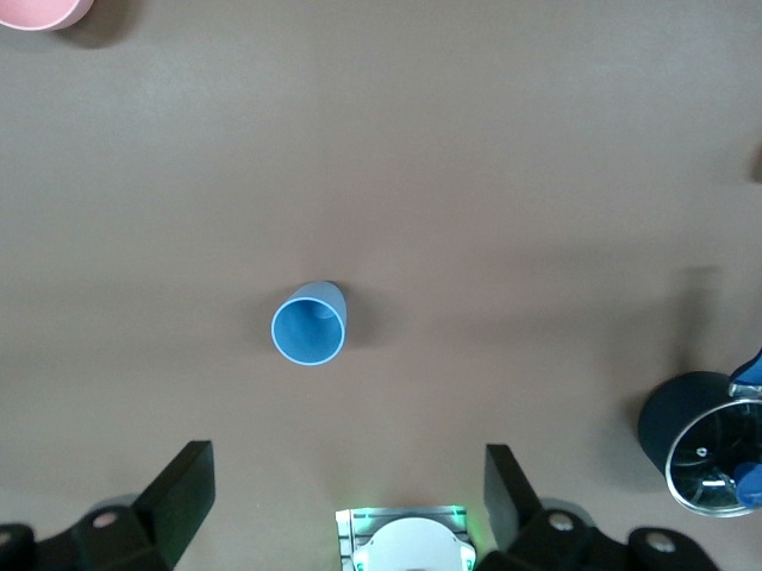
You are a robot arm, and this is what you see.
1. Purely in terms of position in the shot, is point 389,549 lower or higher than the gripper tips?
lower
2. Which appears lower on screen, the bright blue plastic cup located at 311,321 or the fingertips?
the fingertips
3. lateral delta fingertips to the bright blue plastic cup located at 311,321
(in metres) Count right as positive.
-0.076
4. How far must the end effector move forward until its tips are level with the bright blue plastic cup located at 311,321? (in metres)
0.415
